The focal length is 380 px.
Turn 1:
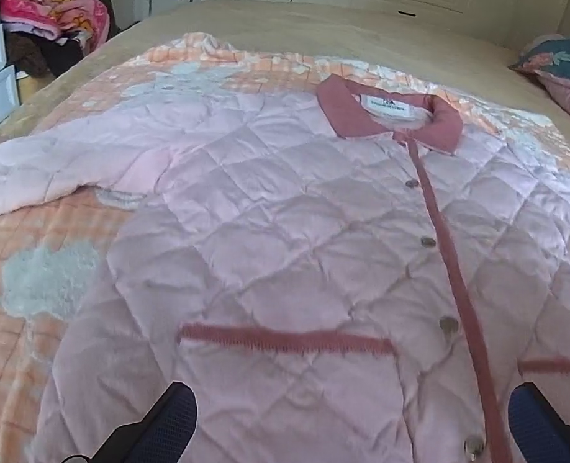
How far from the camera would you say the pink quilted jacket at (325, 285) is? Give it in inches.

11.5

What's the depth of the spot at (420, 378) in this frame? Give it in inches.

9.0

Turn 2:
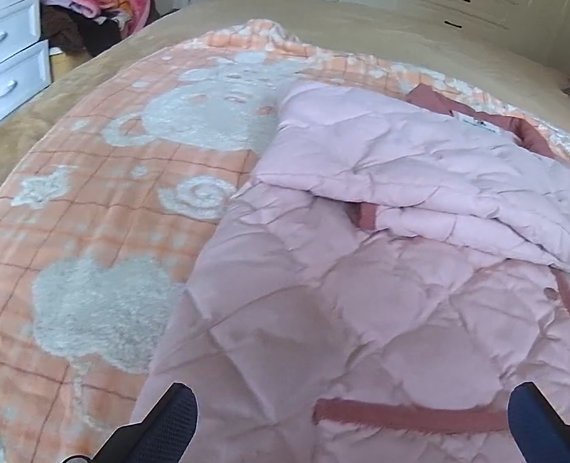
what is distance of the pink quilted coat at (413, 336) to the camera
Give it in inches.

8.7

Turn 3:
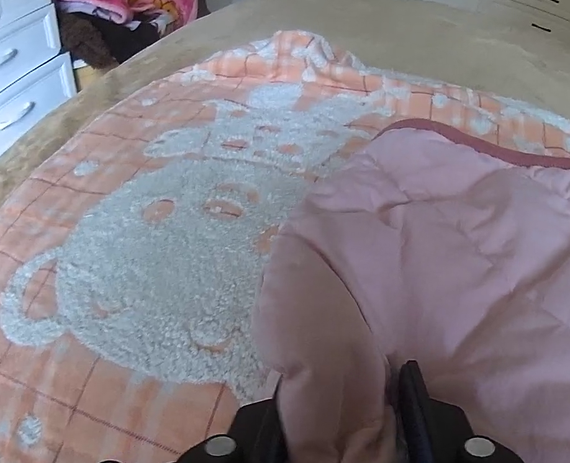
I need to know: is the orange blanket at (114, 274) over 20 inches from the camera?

No

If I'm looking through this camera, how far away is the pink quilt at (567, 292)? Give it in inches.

4.5

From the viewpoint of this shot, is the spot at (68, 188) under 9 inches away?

No

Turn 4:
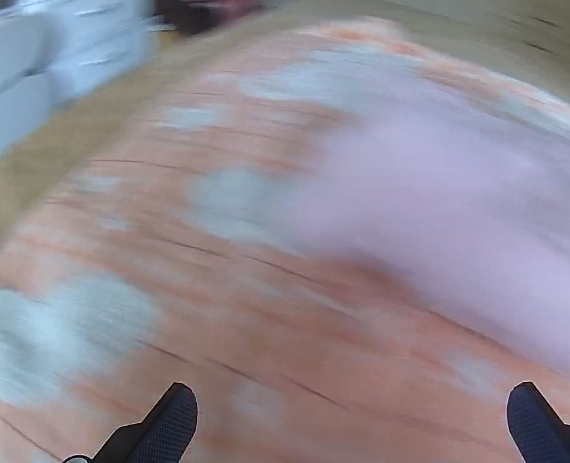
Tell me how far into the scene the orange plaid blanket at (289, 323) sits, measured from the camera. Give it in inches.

8.5

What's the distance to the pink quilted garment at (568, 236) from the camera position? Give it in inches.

10.5

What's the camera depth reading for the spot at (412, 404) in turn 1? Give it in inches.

8.5

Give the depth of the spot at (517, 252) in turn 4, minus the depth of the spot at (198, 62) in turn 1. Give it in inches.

-19.4

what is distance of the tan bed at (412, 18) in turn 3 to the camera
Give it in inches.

33.6

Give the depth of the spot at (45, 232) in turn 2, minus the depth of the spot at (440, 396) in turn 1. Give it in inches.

2.7

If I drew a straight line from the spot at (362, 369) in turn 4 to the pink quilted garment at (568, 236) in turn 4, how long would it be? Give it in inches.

9.0

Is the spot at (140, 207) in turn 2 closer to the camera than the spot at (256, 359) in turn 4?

No

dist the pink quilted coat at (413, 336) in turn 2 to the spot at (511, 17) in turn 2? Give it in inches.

112.1

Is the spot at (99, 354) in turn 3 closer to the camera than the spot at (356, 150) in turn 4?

Yes

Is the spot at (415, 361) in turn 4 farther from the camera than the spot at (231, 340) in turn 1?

No

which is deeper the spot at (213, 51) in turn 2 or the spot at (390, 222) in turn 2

spot at (213, 51) in turn 2

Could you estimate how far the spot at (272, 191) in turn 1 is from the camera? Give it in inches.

15.1

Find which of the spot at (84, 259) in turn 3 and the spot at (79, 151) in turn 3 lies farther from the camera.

spot at (79, 151) in turn 3

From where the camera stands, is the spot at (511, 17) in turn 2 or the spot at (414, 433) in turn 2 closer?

spot at (414, 433) in turn 2

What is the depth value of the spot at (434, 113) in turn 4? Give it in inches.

16.2

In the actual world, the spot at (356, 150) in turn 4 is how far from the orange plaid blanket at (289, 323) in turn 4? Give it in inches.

8.7

